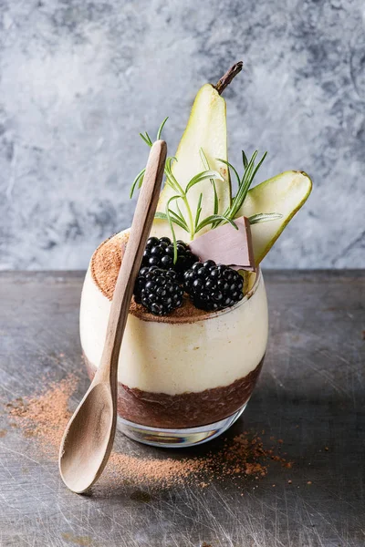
physical length of the layered dessert in glass @ (192,287)	17 cm
width (the blackberry @ (213,285))	2 cm
the rosemary sprig @ (199,178) width	5 cm
required jaw opening for the layered dessert in glass @ (192,287)	8 cm
true width of the clear drinking glass @ (181,366)	8 cm
spatial distance the wooden spoon @ (103,387) to the pear slice @ (192,160)	11 cm
depth to the wooden spoon	50 cm
true length of the wooden spoon	16 cm
